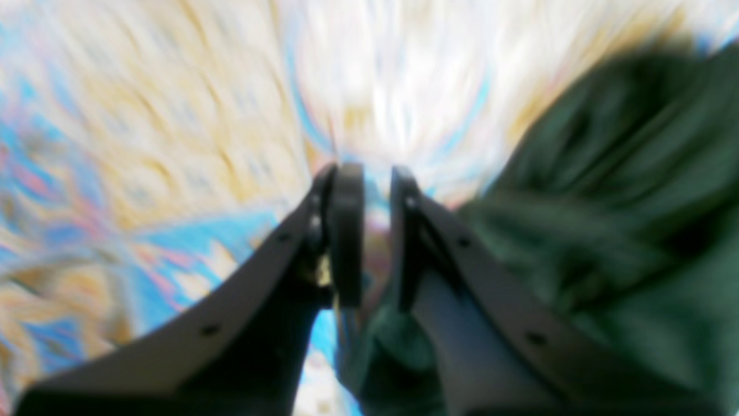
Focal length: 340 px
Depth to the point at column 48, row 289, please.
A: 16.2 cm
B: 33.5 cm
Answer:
A
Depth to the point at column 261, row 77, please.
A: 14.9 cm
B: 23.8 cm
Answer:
A
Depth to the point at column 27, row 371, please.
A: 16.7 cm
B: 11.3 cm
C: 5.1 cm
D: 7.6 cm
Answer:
A
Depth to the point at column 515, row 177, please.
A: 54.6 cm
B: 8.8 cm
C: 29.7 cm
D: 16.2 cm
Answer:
D
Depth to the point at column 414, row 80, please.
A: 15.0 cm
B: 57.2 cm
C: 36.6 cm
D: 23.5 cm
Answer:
A
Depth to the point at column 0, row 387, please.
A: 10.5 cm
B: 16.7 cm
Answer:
B
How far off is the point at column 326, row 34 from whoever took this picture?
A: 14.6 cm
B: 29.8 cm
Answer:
A
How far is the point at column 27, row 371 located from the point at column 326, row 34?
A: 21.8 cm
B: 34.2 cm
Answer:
A
